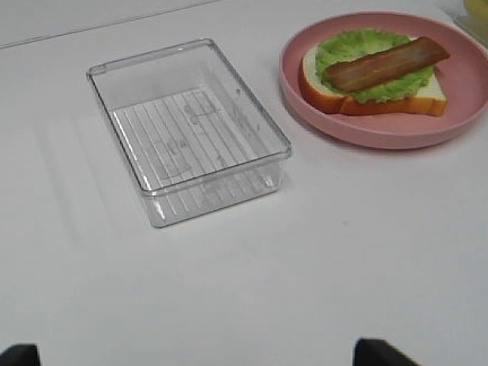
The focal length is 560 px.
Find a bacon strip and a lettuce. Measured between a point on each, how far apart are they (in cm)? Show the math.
Bacon strip: at (381, 67), depth: about 55.5 cm
Lettuce: at (350, 44), depth: about 58.9 cm
Difference in the image plane: about 4.0 cm
Depth difference = 58.9 - 55.5 = 3.4 cm
Straight-line distance = sqrt(difference in the image plane^2 + depth difference^2) = sqrt(4.0^2 + 3.4^2) = 5.2 cm
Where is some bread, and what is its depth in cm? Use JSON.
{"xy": [428, 101], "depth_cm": 53.9}
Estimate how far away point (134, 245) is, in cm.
46.3
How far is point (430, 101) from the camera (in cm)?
53.9
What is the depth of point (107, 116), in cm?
51.2
